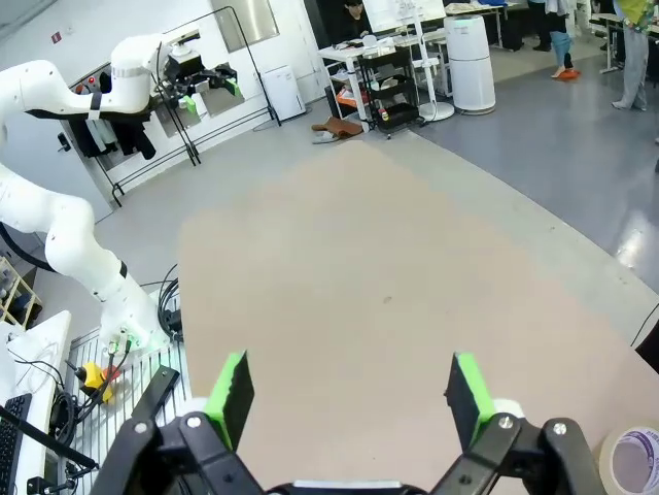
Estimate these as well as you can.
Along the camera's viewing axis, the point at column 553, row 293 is 19.4 in out.
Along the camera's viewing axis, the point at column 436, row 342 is 19.7 in out.
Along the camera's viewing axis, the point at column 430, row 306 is 21.5 in out.
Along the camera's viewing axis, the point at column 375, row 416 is 17.5 in out.
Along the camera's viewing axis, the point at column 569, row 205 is 71.8 in out.
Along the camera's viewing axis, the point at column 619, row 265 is 56.1 in out.
